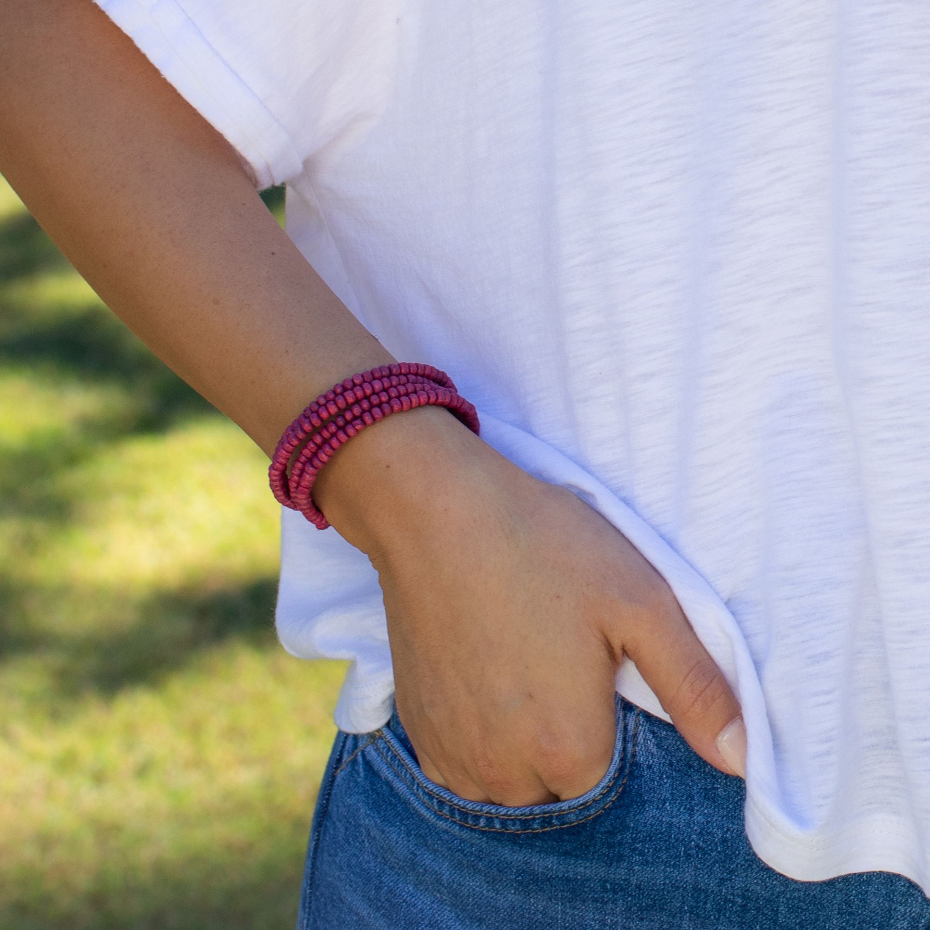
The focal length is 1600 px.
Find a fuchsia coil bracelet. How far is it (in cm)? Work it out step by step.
Location: (353, 419)
Endpoints: (268, 477), (442, 371)
Size in pixels = √((442 − 268)² + (477 − 371)²) = 204 px
Physical size ≈ 6.3 cm
Distance from the camera = focal length × physical size ÷ size in pixels = 1600 × 6.3 ÷ 204 = 49.4 cm
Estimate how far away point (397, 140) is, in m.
0.508
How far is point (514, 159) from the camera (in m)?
0.492
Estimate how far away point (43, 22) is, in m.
0.490
